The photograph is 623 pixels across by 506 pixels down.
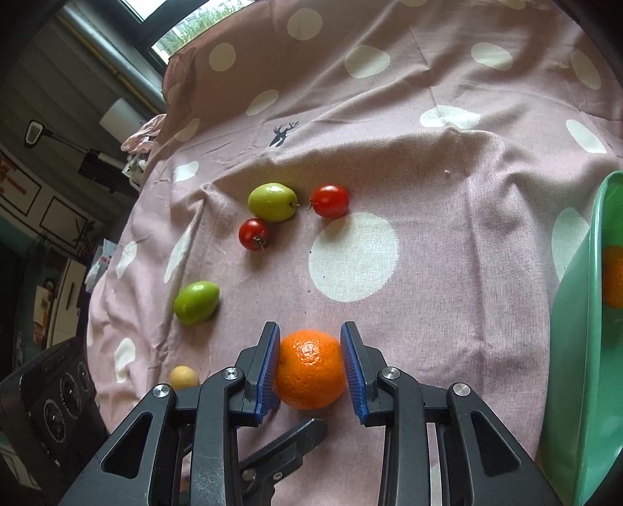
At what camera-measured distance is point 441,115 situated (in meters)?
0.185

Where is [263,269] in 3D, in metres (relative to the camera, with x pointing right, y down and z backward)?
(-0.039, 0.002, -0.198)

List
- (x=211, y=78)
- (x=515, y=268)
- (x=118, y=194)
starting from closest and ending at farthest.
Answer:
(x=515, y=268), (x=211, y=78), (x=118, y=194)

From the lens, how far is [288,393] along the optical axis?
0.357 feet

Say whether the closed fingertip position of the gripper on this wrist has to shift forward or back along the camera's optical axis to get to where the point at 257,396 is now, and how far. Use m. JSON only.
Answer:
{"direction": "back", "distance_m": 0.056}

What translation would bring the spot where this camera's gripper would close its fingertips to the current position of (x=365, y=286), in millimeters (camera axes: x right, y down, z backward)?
(35, -24, -27)

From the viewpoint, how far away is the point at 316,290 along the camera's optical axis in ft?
0.561

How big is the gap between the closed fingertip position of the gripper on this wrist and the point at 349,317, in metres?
0.033

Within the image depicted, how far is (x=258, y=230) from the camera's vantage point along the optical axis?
0.191 metres

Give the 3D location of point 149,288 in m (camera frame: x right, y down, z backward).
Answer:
(-0.196, 0.026, -0.244)

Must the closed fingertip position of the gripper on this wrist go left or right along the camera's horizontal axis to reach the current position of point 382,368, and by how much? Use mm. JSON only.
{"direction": "right", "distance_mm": 26}

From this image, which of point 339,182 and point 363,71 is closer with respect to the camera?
point 339,182

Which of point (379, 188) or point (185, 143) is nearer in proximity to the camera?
point (379, 188)

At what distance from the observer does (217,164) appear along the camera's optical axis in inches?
12.12

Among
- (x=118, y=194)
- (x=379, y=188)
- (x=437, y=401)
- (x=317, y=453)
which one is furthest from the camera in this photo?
(x=118, y=194)

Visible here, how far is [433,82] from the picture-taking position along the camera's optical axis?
0.202 m

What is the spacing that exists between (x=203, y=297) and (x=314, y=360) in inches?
4.71

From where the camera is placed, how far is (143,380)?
0.581 feet

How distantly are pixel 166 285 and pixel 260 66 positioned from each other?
0.417 metres

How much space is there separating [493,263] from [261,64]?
1.567 ft

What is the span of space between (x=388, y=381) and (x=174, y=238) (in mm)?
284

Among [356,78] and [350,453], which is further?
[356,78]

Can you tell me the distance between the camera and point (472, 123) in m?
0.157

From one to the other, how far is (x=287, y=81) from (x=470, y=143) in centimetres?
34.1

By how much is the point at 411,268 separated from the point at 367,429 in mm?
105

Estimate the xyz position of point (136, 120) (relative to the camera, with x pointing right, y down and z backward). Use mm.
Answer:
(-765, -643, -697)

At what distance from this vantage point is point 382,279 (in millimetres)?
153
